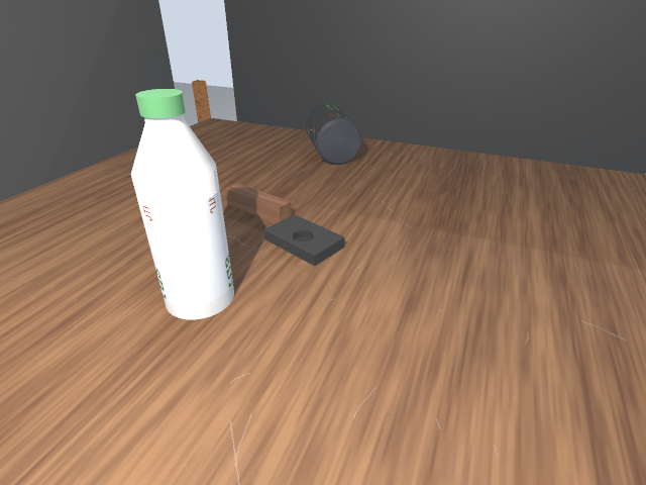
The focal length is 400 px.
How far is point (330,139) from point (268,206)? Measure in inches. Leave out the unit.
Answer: 8
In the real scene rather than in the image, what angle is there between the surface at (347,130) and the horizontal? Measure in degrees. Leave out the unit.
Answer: 90
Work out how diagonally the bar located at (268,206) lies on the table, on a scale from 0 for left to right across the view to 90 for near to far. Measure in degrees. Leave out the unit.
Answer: 36
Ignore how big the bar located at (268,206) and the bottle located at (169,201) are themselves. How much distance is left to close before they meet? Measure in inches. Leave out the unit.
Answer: 5
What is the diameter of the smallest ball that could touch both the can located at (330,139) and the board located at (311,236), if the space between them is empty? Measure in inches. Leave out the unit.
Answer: 7
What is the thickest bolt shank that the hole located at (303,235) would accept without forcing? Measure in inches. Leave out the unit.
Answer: 1
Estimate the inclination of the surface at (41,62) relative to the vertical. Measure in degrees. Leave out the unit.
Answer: 0
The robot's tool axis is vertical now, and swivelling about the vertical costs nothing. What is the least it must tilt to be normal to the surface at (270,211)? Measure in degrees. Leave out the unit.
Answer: 89
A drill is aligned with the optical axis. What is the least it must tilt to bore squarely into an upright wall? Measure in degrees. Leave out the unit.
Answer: 32
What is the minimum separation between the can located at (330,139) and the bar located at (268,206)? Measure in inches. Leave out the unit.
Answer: 6
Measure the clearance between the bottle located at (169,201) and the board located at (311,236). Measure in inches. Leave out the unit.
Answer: 3
